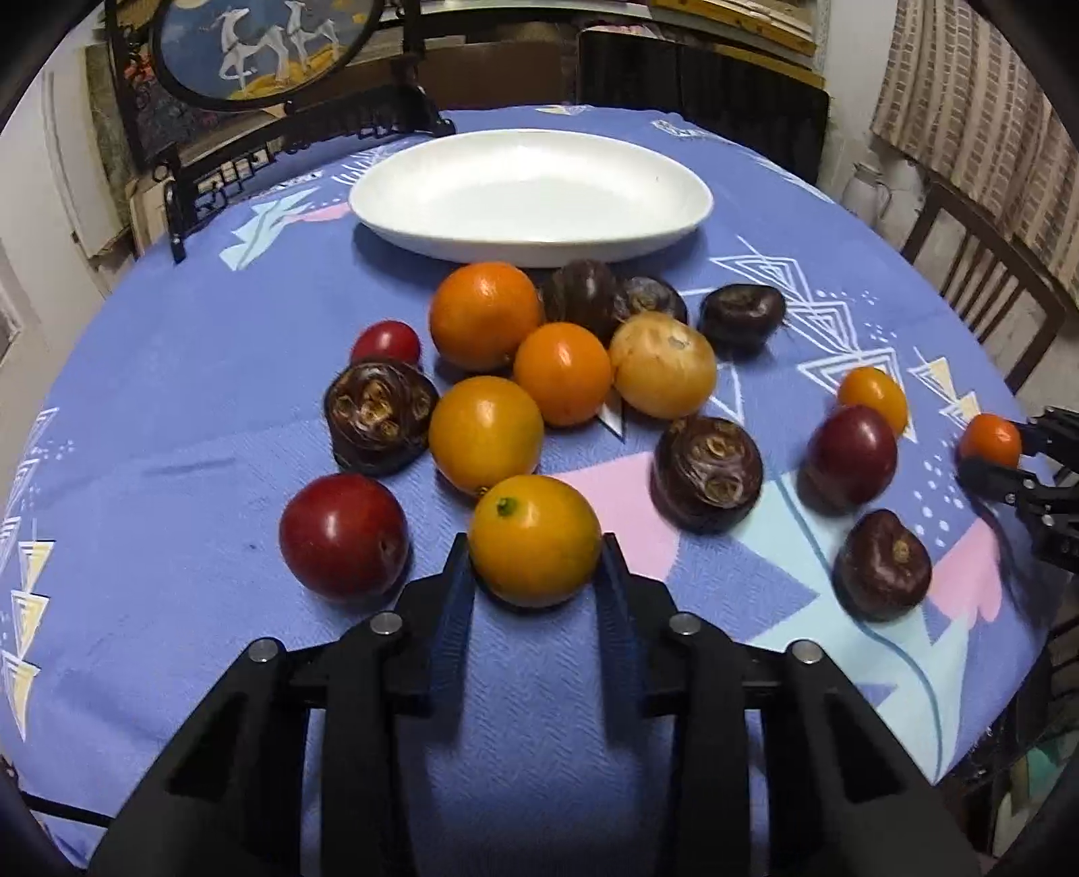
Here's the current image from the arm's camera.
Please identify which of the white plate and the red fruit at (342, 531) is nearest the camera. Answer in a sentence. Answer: Checking the white plate against the red fruit at (342, 531), the one with less depth is the red fruit.
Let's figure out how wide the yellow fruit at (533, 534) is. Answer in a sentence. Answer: A grasp on the yellow fruit at (533, 534) requires a jaw opening of about 34 mm.
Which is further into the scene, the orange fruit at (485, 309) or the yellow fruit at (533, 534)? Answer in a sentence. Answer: Out of the orange fruit at (485, 309) and the yellow fruit at (533, 534), the one further from the camera is the orange fruit.
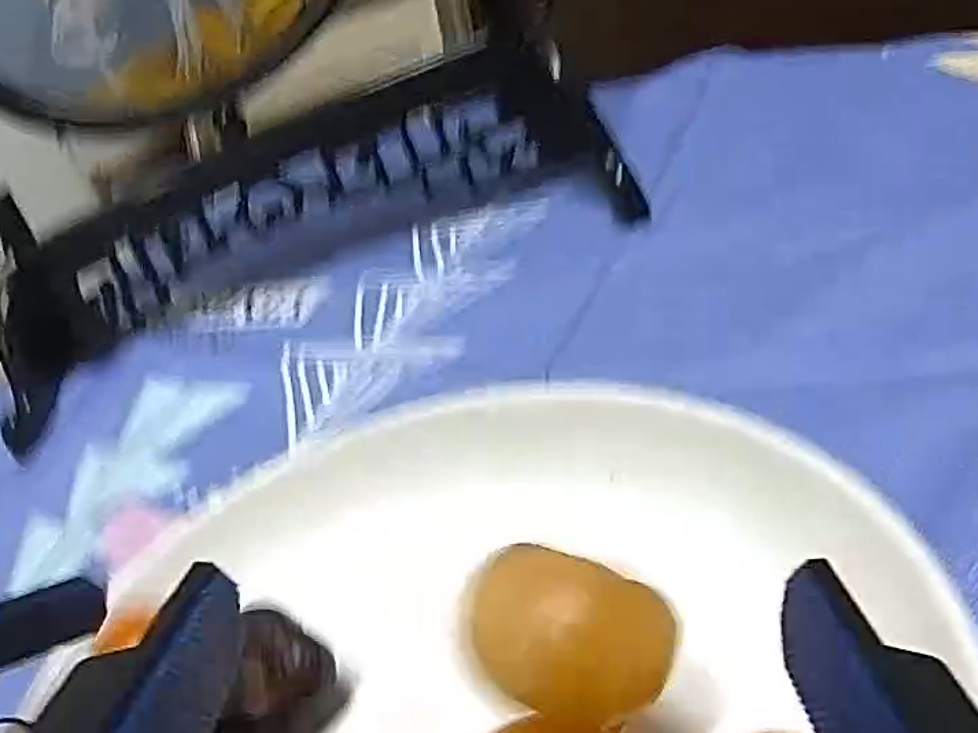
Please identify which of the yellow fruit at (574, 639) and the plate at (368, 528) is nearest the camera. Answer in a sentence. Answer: Checking the yellow fruit at (574, 639) against the plate at (368, 528), the one with less depth is the yellow fruit.
